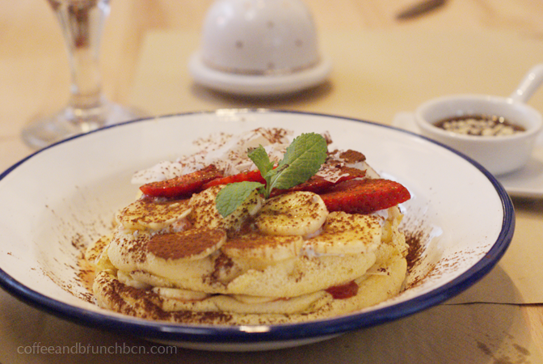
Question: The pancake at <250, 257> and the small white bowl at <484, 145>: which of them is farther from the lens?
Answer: small white bowl

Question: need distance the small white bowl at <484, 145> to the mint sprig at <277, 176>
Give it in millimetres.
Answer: 160

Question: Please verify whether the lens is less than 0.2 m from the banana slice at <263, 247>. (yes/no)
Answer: no

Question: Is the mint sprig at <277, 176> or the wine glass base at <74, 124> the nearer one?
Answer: mint sprig

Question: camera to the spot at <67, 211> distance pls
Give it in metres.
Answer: 0.372

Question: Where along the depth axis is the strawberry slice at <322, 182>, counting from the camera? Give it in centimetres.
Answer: 33.2

